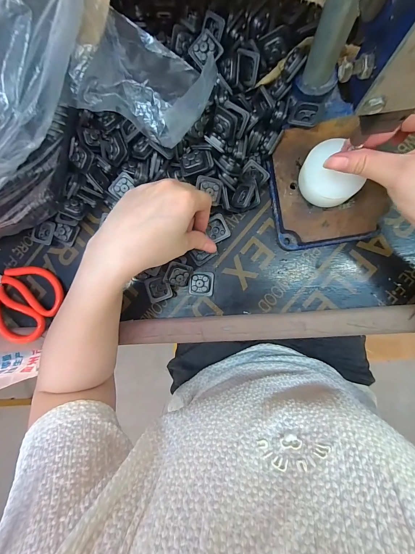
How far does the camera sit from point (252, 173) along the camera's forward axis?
324mm

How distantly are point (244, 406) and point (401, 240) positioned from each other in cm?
25.8

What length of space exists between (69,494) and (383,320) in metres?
0.344

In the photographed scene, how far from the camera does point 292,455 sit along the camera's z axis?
0.237m

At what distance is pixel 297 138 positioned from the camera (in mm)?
296

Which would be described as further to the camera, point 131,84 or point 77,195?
point 77,195

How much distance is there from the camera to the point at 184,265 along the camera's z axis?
1.083ft

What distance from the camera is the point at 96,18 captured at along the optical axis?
26.4 cm

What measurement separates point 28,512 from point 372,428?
0.290m

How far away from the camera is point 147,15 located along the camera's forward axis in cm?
30.1

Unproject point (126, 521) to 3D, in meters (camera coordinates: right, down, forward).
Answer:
(-0.059, 0.180, 0.198)

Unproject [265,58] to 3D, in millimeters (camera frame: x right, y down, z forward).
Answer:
(61, -232, 285)

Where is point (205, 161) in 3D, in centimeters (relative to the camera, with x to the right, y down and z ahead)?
(-0.3, -12.8, 29.7)

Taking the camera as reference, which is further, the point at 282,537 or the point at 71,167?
the point at 71,167

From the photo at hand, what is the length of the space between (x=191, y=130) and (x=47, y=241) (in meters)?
0.234

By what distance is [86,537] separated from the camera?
0.601 ft

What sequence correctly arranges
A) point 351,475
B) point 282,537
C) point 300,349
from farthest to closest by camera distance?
point 300,349 → point 351,475 → point 282,537

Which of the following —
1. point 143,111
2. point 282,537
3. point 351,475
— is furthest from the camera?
point 143,111

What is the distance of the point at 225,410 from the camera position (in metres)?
0.277

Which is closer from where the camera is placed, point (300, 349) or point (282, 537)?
point (282, 537)

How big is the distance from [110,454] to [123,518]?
0.076 metres

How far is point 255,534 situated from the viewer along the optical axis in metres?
0.185

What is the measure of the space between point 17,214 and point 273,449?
1.219ft
